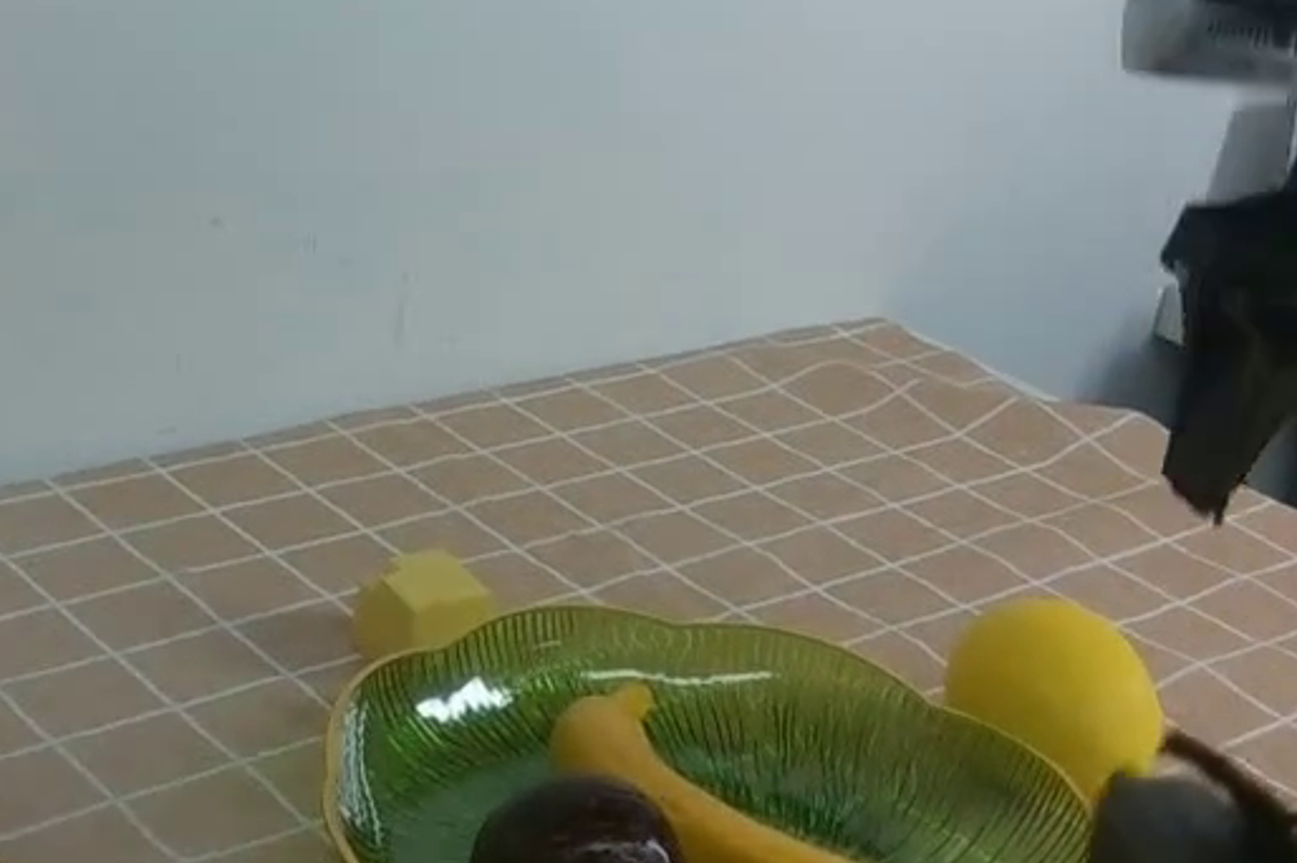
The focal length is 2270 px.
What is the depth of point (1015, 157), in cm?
136.8
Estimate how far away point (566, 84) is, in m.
1.105
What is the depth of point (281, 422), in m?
1.064
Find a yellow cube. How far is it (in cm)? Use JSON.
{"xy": [430, 601], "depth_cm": 83.5}
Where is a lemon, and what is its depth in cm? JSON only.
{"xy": [1045, 664], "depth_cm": 78.5}
